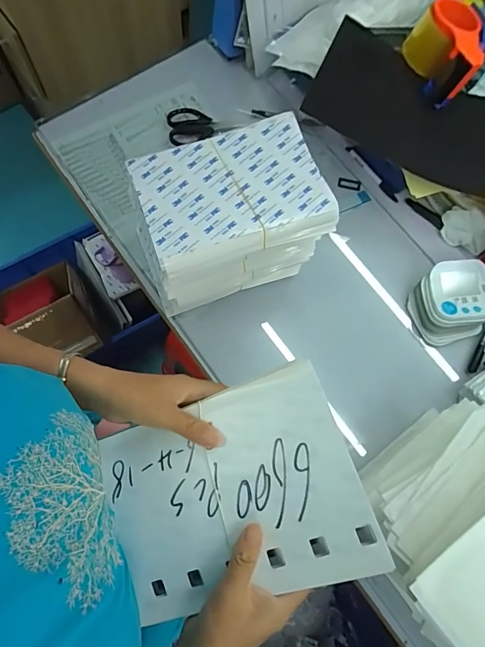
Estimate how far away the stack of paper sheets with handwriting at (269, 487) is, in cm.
33.7
